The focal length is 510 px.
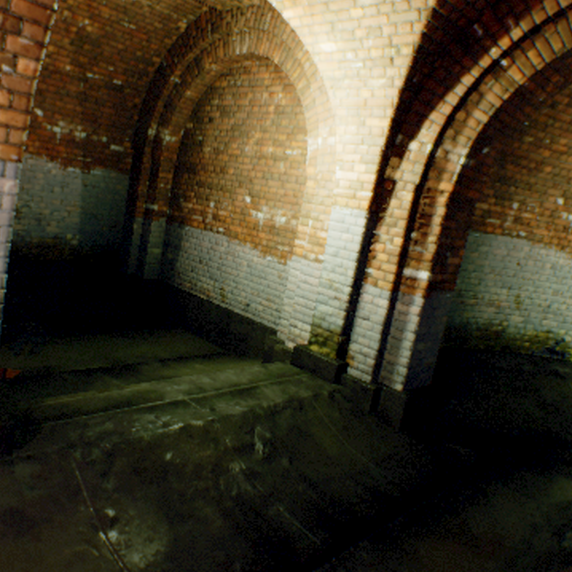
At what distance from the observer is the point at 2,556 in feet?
8.46

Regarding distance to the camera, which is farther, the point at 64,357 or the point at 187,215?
the point at 187,215

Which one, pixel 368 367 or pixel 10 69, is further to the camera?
pixel 368 367

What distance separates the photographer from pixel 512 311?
7774mm

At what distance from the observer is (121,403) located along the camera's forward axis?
4080 millimetres

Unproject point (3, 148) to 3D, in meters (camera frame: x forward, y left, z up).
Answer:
(2.66, 1.56, 0.75)

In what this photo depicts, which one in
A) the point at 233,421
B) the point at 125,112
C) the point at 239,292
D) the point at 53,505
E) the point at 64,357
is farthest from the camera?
the point at 125,112

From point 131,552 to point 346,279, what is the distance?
3502 mm

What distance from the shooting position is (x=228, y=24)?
698 cm

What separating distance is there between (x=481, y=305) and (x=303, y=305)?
2.88 m

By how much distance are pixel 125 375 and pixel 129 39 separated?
5.06 m

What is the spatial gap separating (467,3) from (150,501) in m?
4.71

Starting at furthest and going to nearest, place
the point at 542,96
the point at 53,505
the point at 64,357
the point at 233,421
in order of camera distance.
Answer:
1. the point at 64,357
2. the point at 542,96
3. the point at 233,421
4. the point at 53,505

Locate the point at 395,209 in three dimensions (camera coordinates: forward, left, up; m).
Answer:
(5.36, -1.10, 0.79)

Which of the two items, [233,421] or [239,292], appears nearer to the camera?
[233,421]

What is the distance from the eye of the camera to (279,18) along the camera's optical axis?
6.36 metres

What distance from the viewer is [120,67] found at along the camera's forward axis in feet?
25.2

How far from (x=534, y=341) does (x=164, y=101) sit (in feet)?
22.5

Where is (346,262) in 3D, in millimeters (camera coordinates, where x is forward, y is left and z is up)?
(5608, -628, 264)

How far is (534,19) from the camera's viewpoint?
4.51 m

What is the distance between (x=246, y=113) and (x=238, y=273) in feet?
7.66

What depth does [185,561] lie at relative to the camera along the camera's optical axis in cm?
300

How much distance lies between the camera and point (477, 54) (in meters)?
4.81
